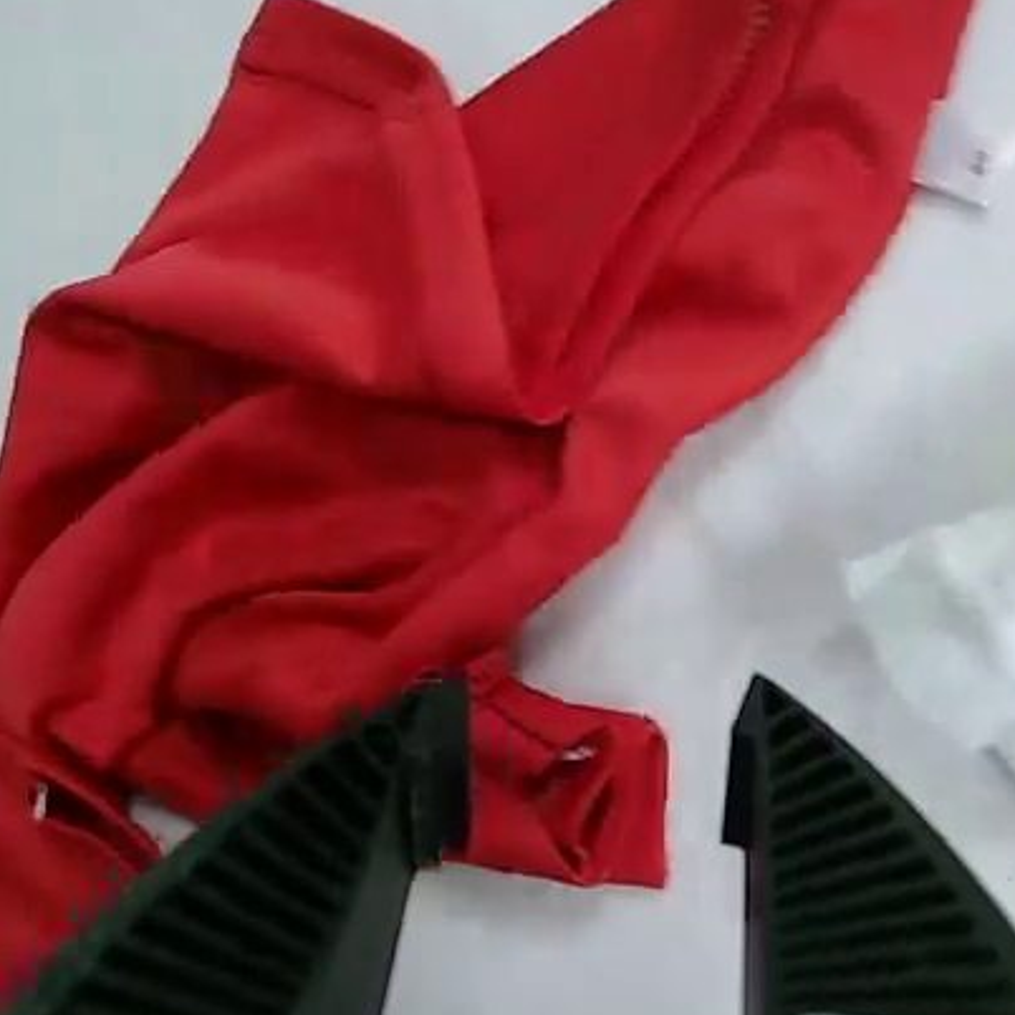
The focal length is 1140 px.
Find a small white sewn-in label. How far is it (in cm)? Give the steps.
Pixel: (963, 160)
Edges: (925, 140), (1004, 168)
Apparent size = sqrt((1004 - 925)^2 + (168 - 140)^2) = 84 px
True size: about 1.4 cm
Depth = focal length * true size / apparent size = 1140 * 1.4 / 84 = 19.0 cm
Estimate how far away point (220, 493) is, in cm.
24.9
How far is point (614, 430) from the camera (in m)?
0.21
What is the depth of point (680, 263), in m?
0.21
